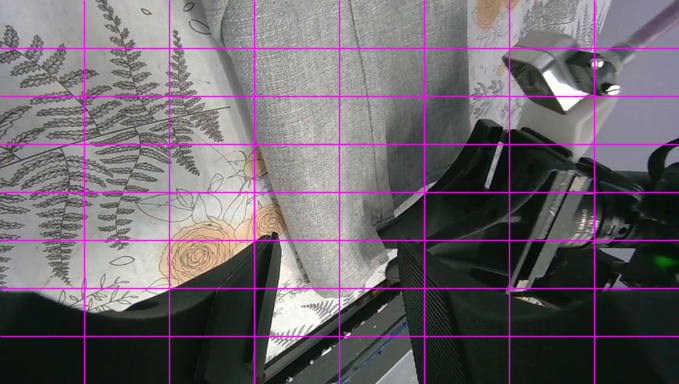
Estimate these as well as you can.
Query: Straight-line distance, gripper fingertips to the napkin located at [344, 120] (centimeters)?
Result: My estimate: 7.7 centimeters.
